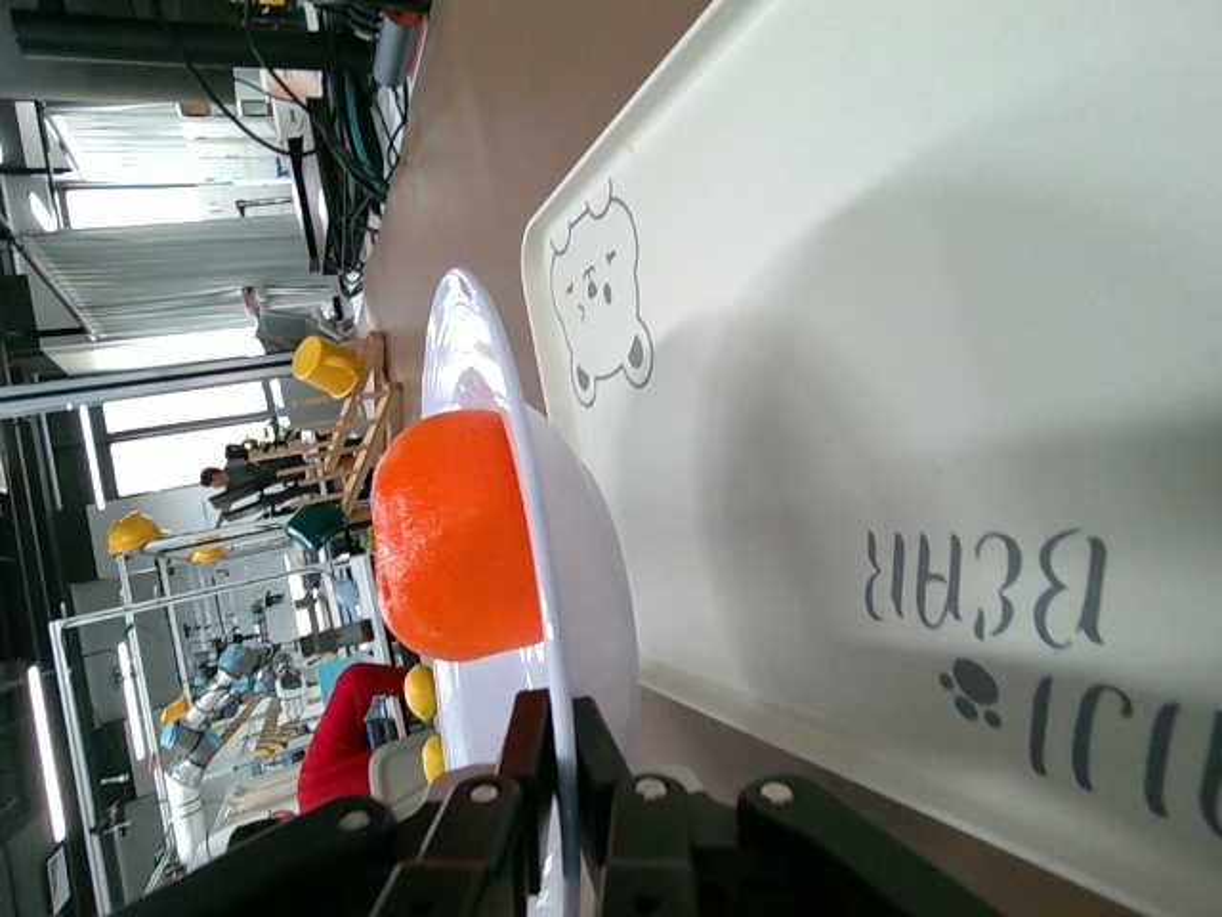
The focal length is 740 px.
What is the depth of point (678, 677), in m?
0.372
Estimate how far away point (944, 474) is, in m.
0.206
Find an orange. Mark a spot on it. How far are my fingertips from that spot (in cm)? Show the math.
Where the fingertips would meet: at (567, 730), depth ≈ 16.4 cm
Orange: at (451, 545), depth ≈ 18.0 cm
Forward = object depth − fingertip depth = 18.0 − 16.4 = 1.6 cm
Right of the fingertips ≈ -2.9 cm
Down from the fingertips ≈ -3.9 cm
Total distance = √(forward² + right² + down²) = √(1.6² + (-2.9)² + (-3.9)²) = 5.1 cm
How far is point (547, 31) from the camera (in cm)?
39.7
